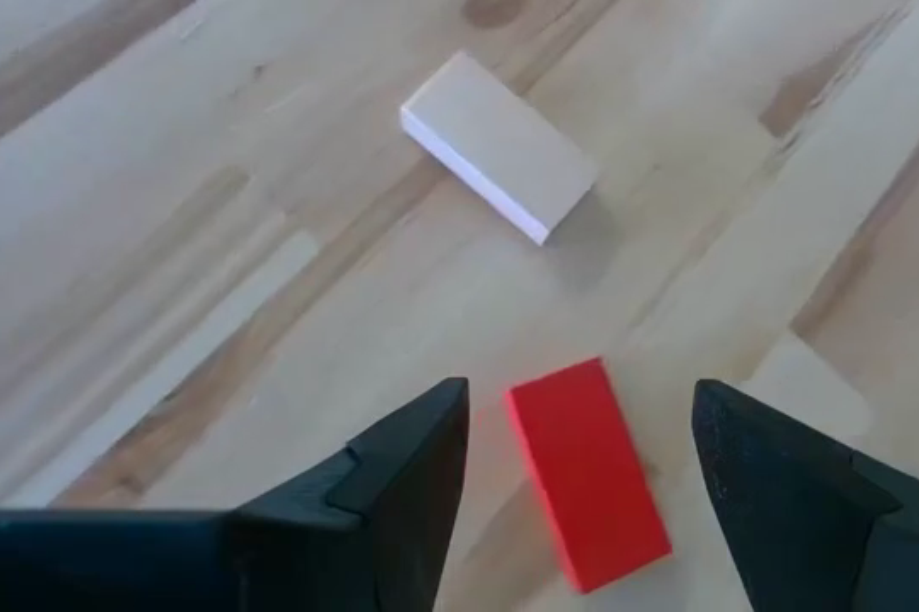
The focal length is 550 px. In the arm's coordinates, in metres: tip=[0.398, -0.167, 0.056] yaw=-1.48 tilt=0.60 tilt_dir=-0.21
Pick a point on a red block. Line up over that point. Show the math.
Red block: pixel (586, 473)
Where the gripper would land: (539, 416)
Gap right in the image ~ 0.014 m
Gap up in the image ~ -0.015 m
Image right, in the arm's axes = (cos(yaw), sin(yaw)) = (cos(-1.48), sin(-1.48)) = (0.091, -0.996)
Image up, in the arm's axes = (-sin(yaw), cos(yaw)) = (0.996, 0.091)
Move = gap right * image right + gap up * image up = 0.014 * (0.091, -0.996) + (-0.015) * (0.996, 0.091) = (-0.014, -0.015) m
Target = tip + move = (0.398, -0.167) + (-0.014, -0.015) = (0.384, -0.182) m
Length of the move = sqrt((-0.014)**2 + (-0.015)**2) = 0.021 m
Lined up to begin with (within 0.02 m)? 0.021 >= 0.02, so no
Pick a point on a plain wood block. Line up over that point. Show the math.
Plain wood block: pixel (499, 145)
Where the gripper would land: (539, 416)
Gap right in the image ~ -0.013 m
Gap up in the image ~ 0.085 m
Image right, in the arm's axes = (cos(yaw), sin(yaw)) = (cos(-1.48), sin(-1.48)) = (0.091, -0.996)
Image up, in the arm's axes = (-sin(yaw), cos(yaw)) = (0.996, 0.091)
Move = gap right * image right + gap up * image up = -0.013 * (0.091, -0.996) + 0.085 * (0.996, 0.091) = (0.083, 0.021) m
Target = tip + move = (0.398, -0.167) + (0.083, 0.021) = (0.481, -0.146) m
Length of the move = sqrt(0.083**2 + 0.021**2) = 0.086 m
Lined up to begin with (within 0.02 m)? 0.086 >= 0.02, so no
